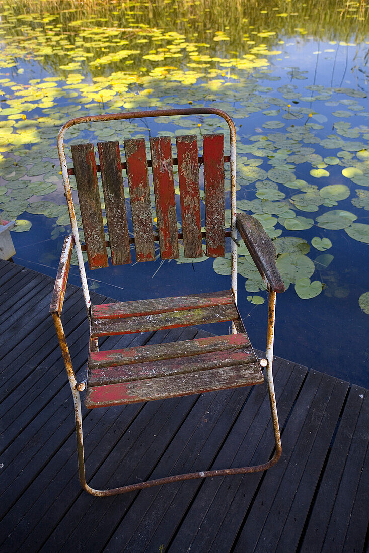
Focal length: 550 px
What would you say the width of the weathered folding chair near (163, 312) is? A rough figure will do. 0.6 m.
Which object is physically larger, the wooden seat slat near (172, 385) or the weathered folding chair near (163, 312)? The weathered folding chair.
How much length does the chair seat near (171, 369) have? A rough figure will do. 0.4 m.
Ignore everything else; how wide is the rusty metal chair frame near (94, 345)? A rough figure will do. 0.6 m.
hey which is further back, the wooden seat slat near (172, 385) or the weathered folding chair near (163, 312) The weathered folding chair.
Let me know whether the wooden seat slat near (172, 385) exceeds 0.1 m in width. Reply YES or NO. NO.
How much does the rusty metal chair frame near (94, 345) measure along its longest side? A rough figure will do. 1.0 m.
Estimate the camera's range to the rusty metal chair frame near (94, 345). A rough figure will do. 1.5 m.
